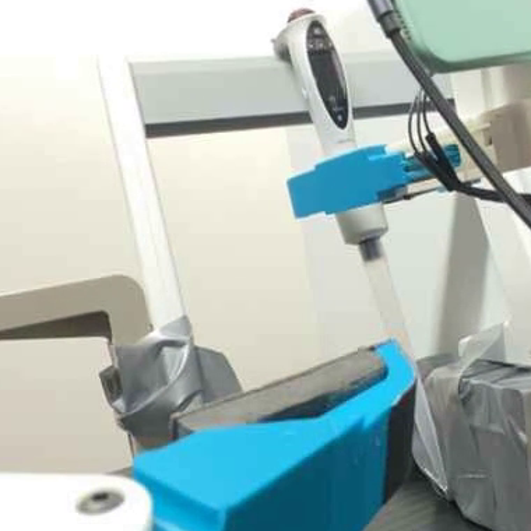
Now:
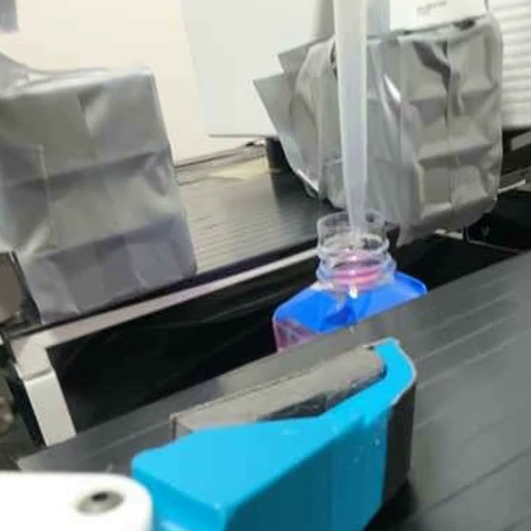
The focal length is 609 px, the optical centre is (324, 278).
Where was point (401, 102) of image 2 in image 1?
[527, 443]
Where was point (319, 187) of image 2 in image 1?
[446, 490]
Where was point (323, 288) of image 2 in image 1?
out of view
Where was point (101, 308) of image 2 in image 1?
out of view
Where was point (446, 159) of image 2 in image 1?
out of view
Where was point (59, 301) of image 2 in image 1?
out of view
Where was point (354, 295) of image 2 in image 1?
out of view
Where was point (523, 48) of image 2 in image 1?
out of view
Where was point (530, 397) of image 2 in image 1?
out of view
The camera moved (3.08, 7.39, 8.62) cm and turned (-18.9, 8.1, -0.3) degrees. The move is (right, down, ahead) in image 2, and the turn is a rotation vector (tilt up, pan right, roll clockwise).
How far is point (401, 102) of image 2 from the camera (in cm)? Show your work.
In image 1: (527, 443)
Lens distortion: small
With the camera's turn undone = (527, 443) rotated by (18.9, -8.1, 0.3) degrees = (429, 237)
Parallax in y = 237 - 102 = 135 px
Pixels from centre = 237 - 278 = -41 px
Depth = (focal length * move down - pixels from centre * move ahead) / parallax = (609 * 7.39 - (-41) * 8.62) / 135 = (4500.51 - (-353.42)) / 135 = 4853.93 / 135 = 36.0 cm
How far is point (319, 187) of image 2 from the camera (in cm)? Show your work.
In image 1: (446, 490)
Lens distortion: small
With the camera's turn undone = (446, 490) rotated by (18.9, -8.1, 0.3) degrees = (353, 279)
Parallax in y = 279 - 187 = 92 px
Pixels from centre = 279 - 278 = 1 px
Depth = (focal length * move down - pixels from centre * move ahead) / parallax = (609 * 7.39 - 1 * 8.62) / 92 = (4500.51 - 8.62) / 92 = 4491.89 / 92 = 48.8 cm
